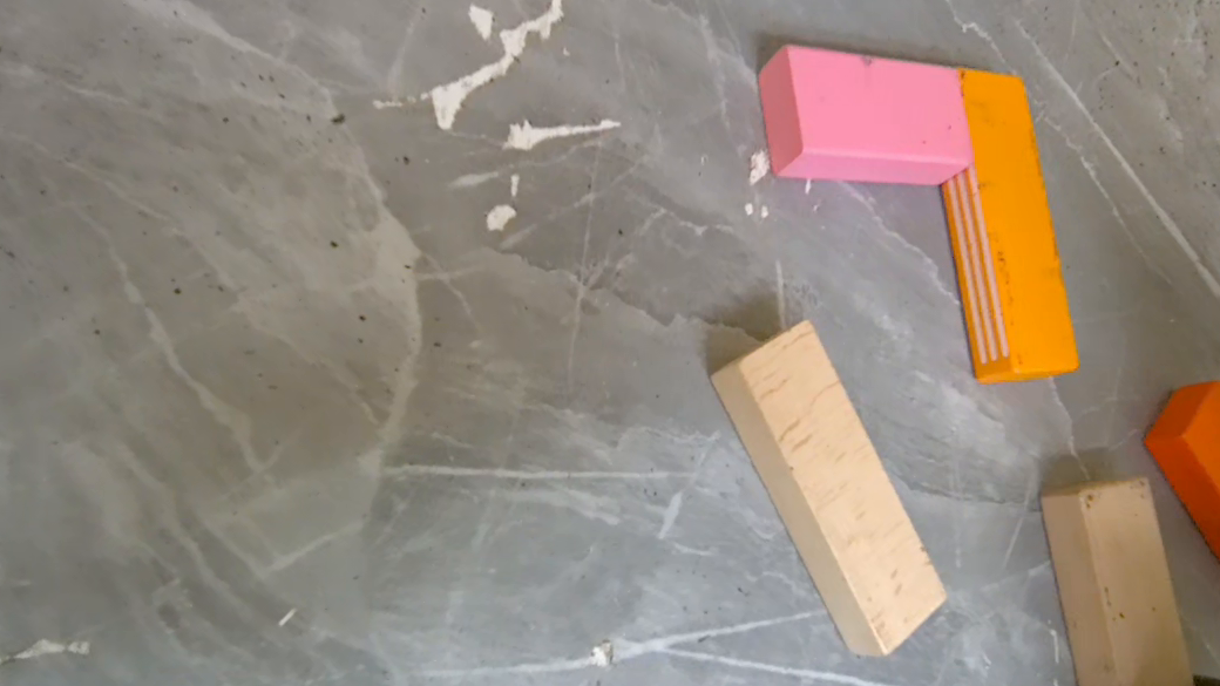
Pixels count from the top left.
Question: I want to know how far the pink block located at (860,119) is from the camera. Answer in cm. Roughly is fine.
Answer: 21 cm

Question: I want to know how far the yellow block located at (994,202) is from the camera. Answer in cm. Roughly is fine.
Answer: 23 cm

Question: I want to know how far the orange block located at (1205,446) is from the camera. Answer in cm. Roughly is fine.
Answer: 25 cm

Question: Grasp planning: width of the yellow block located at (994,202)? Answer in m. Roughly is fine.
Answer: 0.03 m

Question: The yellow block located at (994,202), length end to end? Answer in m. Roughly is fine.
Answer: 0.09 m

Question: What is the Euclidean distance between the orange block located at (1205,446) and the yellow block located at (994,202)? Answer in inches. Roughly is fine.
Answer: 4 in

